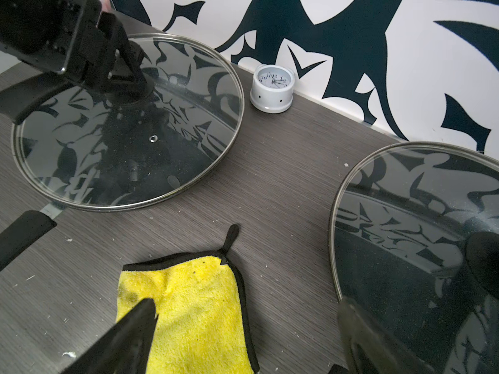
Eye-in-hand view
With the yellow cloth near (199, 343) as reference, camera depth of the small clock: farther.
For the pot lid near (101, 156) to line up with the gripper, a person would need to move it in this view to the right.
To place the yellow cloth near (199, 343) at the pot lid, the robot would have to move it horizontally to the left in the image.
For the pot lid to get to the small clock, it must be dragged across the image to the right.
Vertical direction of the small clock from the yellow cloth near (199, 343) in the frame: up
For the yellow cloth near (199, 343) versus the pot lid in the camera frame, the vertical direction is down.
